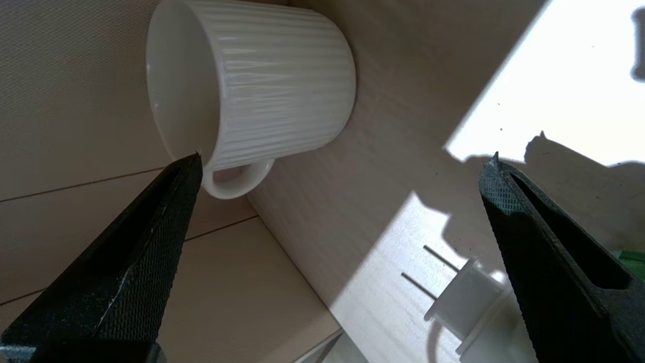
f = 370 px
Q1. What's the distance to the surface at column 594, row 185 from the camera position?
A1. Roughly 15.0 centimetres.

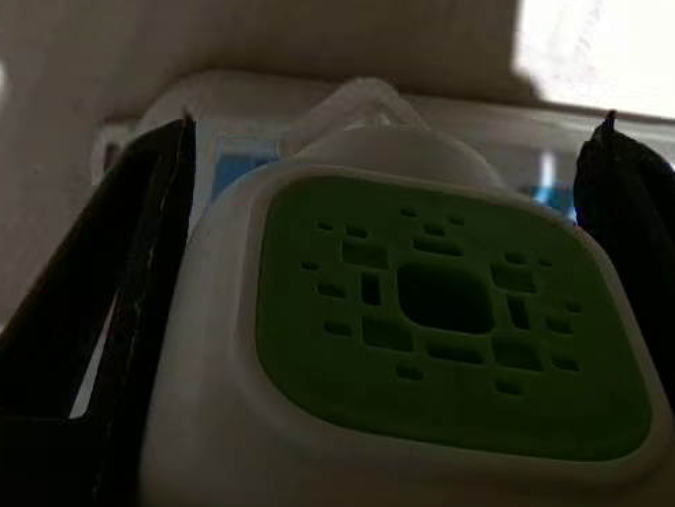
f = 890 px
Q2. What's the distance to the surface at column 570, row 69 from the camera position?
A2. Roughly 21.4 centimetres.

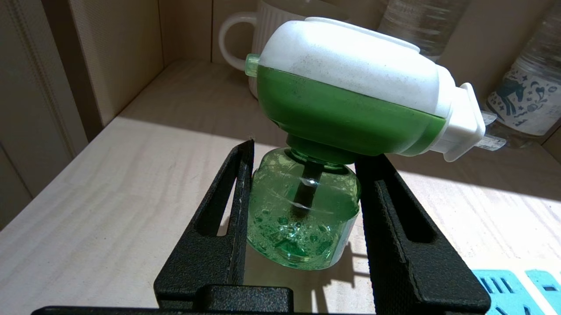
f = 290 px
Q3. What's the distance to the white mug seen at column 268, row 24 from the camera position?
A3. Roughly 25.5 centimetres.

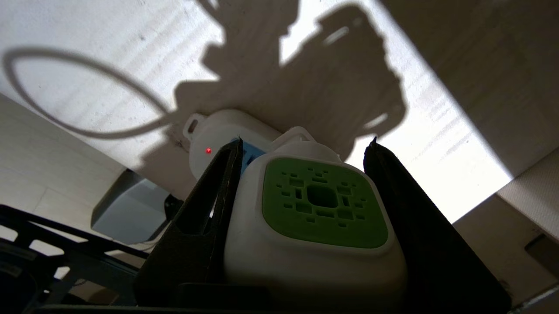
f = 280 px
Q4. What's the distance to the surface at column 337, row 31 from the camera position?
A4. Roughly 17.2 centimetres.

